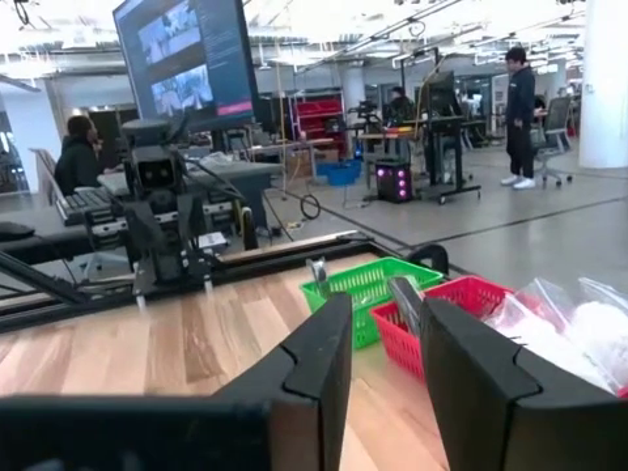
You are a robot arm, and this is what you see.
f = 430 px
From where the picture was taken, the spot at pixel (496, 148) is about 5.16 meters away.
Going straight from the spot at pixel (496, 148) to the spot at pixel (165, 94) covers 4.80 meters.
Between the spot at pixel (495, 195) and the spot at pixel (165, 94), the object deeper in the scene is the spot at pixel (495, 195).
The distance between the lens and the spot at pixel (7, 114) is 4.59 meters.
